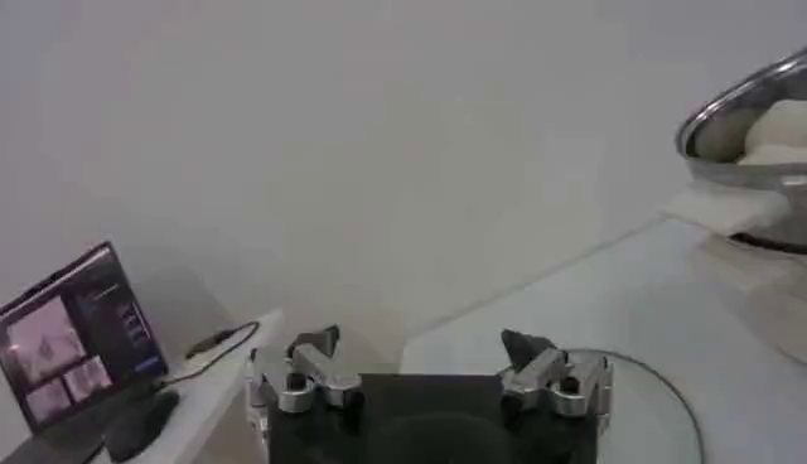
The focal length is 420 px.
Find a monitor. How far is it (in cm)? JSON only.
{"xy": [80, 349], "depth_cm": 75.9}
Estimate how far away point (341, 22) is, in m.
0.637
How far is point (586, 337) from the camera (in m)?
0.565
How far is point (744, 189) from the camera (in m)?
0.307
